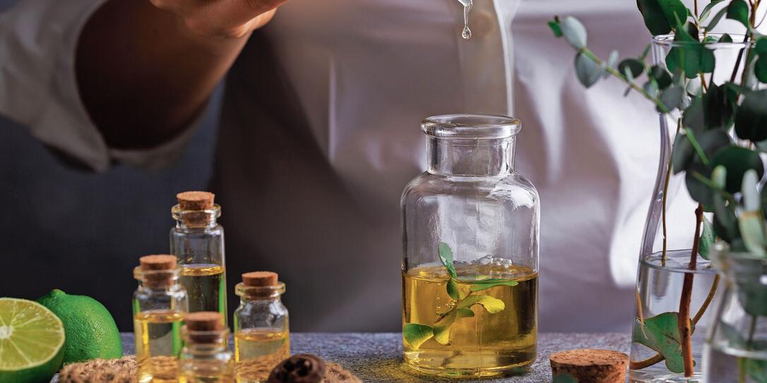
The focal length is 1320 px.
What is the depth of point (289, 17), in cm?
94.6
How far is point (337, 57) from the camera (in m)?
0.95
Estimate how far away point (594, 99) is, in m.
0.94
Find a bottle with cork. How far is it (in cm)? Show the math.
Position in the image: (199, 251)
Edge pixels: (190, 192), (224, 325)
Apparent size = √((224 - 190)² + (325 - 192)²) = 137 px
Physical size ≈ 7.3 cm
Depth = focal length × physical size / apparent size = 1320 × 7.3 / 137 = 70.3 cm
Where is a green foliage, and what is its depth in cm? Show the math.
Position in the image: (460, 303)
Edge pixels: (411, 346), (498, 278)
Apparent size = √((498 - 411)² + (346 - 278)²) = 110 px
Physical size ≈ 6.0 cm
Depth = focal length × physical size / apparent size = 1320 × 6.0 / 110 = 72.0 cm
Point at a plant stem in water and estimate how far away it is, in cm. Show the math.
Position in the image: (686, 300)
Edge pixels: (685, 375), (698, 204)
Apparent size = √((698 - 685)² + (375 - 204)²) = 171 px
Physical size ≈ 8.7 cm
Depth = focal length × physical size / apparent size = 1320 × 8.7 / 171 = 67.2 cm
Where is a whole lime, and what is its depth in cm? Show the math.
Position in the image: (85, 327)
Edge pixels: (51, 291), (114, 357)
Apparent size = √((114 - 51)² + (357 - 291)²) = 91 px
Physical size ≈ 5.0 cm
Depth = focal length × physical size / apparent size = 1320 × 5.0 / 91 = 72.5 cm
